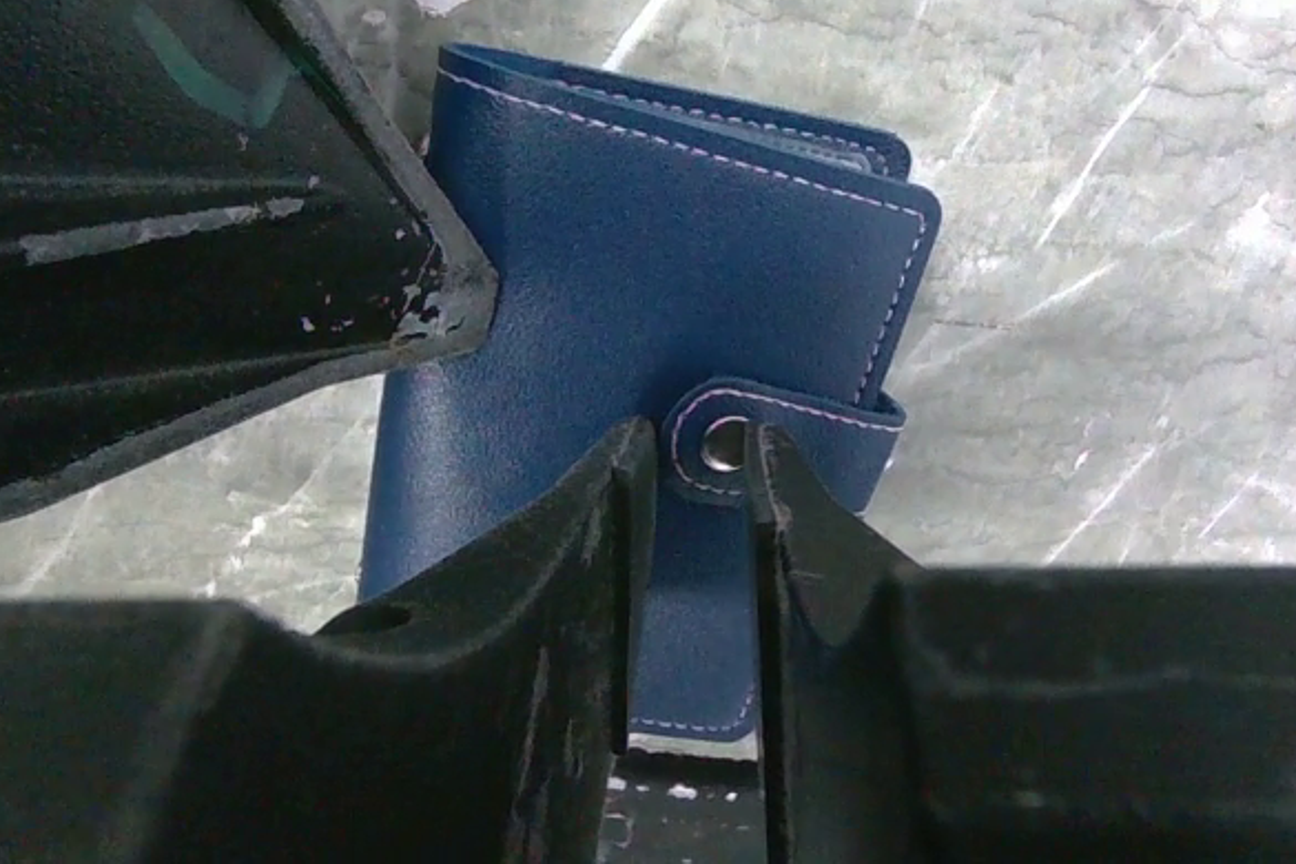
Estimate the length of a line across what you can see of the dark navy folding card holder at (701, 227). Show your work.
Actual span ≈ 7.4 cm
Edge pixels: (427, 365), (891, 448)
Span in the image = sqrt((891 - 427)^2 + (448 - 365)^2) = 471 px
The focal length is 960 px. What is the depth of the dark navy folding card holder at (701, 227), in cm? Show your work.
Distance = focal length * actual span / span in the image = 960 * 7.4 / 471 = 15.1 cm
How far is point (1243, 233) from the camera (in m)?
0.175
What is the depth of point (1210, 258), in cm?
17.5
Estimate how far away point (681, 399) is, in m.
0.149
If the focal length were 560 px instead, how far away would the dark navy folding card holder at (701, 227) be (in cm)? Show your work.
Distance = focal length * actual span / span in the image = 560 * 7.4 / 471 = 8.8 cm
